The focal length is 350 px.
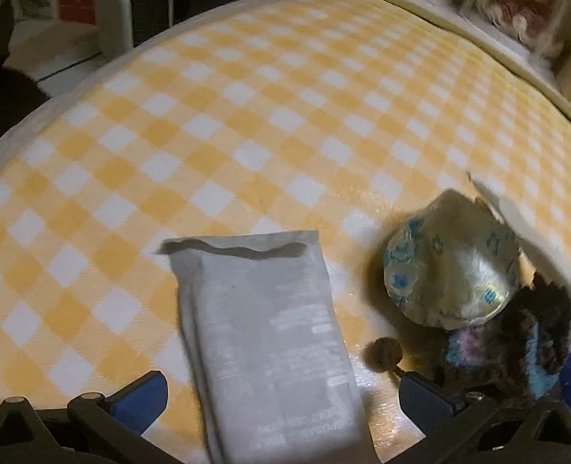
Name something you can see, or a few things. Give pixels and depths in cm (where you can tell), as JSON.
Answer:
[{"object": "flat grey packet", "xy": [270, 325], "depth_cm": 14.5}, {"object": "white heater", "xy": [133, 1]}, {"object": "yellow checked bedcover", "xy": [237, 104], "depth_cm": 23.0}, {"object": "round shiny cushion", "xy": [448, 268], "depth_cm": 15.1}]

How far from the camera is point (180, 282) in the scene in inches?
6.37

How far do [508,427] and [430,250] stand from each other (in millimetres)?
101

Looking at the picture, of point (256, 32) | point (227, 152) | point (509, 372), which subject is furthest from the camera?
point (256, 32)

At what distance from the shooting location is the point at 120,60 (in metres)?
0.254

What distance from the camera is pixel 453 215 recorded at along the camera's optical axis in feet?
0.524

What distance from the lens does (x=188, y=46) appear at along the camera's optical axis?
257mm

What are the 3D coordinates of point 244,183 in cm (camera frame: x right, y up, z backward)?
(-2.3, 2.8, -20.0)

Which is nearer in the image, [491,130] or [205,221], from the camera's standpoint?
[205,221]

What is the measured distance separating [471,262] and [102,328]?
174 millimetres

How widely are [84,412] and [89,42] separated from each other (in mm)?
963

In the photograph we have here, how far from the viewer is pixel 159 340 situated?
0.148 m

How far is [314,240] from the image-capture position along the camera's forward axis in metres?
0.176

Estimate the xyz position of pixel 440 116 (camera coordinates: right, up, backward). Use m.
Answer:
(0.136, 0.108, -0.281)

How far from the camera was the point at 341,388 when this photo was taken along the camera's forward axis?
133mm

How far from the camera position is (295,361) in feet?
0.450

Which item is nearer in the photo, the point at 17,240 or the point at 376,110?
the point at 17,240

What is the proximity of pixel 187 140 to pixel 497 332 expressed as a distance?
204mm
